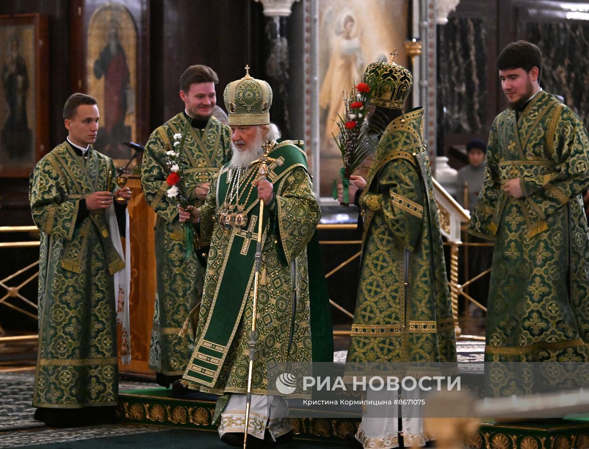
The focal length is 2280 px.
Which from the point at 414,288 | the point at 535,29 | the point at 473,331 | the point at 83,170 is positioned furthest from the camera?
the point at 535,29

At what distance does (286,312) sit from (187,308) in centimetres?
250

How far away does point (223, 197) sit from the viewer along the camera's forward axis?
11.3 m

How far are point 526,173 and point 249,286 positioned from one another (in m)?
1.44

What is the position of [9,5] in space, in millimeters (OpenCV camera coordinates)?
(-2754, -2125, 22059)

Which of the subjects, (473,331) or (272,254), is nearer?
(272,254)

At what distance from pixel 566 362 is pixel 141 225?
5.07m

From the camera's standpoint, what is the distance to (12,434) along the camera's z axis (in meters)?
12.2

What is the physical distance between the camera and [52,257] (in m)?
12.7

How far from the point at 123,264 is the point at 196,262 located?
62 cm

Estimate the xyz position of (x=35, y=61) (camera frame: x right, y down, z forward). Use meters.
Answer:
(-2.44, -1.53, 21.42)

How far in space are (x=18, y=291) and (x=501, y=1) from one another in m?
9.10

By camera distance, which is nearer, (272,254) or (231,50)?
(272,254)

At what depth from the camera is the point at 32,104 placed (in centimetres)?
2153

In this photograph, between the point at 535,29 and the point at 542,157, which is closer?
the point at 542,157

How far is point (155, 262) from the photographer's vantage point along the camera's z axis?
15.2 m

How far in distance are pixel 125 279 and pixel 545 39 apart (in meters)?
16.5

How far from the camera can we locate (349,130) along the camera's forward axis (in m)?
10.8

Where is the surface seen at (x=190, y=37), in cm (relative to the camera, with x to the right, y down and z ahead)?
(-104, -187, 2280)

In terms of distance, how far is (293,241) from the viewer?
428 inches

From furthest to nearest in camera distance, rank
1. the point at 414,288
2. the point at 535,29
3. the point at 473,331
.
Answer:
the point at 535,29 → the point at 473,331 → the point at 414,288

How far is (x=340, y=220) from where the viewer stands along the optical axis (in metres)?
21.9

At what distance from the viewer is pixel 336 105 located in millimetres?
22457
